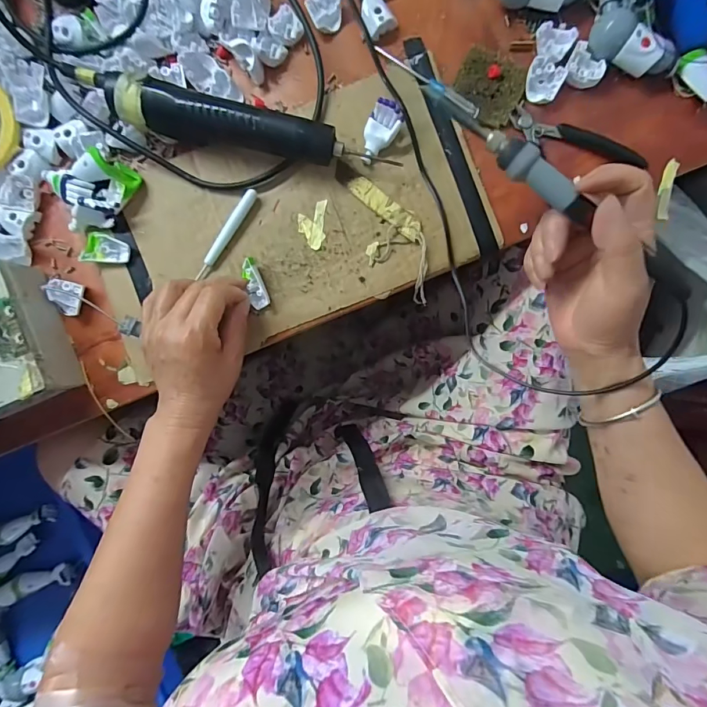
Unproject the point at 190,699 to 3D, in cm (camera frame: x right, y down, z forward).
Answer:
(-7.3, 15.6, 19.1)

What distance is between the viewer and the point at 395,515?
305 millimetres

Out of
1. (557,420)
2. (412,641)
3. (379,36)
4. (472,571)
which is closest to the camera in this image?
(412,641)

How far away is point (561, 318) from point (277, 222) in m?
0.264

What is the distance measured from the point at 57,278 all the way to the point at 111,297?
0.056m

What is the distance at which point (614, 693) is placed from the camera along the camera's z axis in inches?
5.83

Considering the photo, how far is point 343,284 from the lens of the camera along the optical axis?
39.3cm

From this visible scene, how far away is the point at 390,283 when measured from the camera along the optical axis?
39.1cm

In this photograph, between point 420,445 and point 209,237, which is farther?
point 420,445

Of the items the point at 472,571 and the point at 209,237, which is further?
the point at 209,237

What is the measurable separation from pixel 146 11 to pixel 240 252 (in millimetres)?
232

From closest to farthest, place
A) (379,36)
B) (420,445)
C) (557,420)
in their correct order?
(379,36)
(557,420)
(420,445)

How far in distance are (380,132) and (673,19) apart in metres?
0.273

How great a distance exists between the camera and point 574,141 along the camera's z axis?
37.6cm

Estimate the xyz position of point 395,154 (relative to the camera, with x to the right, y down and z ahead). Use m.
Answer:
(0.040, -0.185, 0.384)

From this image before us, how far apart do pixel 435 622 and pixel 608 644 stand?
6.8cm

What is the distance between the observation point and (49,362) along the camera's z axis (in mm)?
377

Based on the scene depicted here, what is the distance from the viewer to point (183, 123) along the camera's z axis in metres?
0.368

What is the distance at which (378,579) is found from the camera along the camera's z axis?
0.691ft

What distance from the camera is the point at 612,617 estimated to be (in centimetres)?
18.1

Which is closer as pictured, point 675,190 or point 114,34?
point 114,34

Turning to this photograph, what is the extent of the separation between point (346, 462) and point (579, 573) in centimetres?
29.8

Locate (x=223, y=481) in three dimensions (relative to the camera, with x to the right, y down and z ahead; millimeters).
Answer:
(-155, 154, 506)
